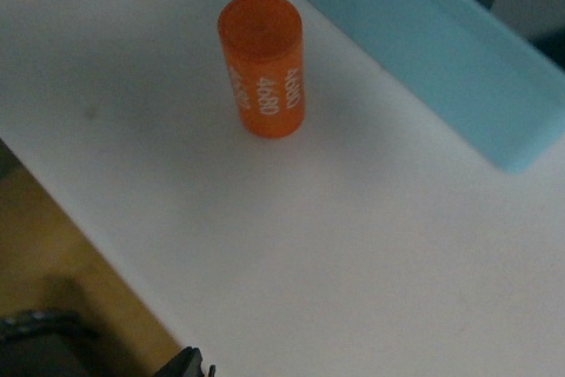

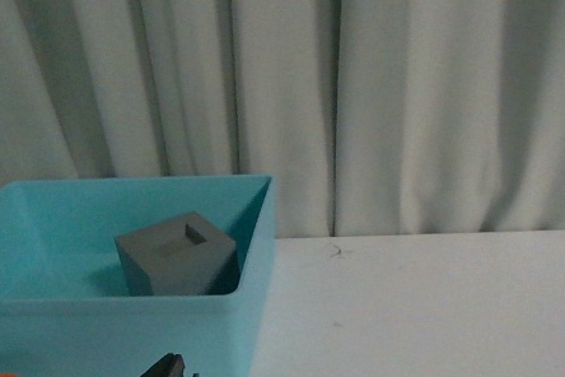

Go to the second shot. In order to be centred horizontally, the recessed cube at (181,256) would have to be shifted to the right.
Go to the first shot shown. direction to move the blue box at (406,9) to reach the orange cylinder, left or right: left
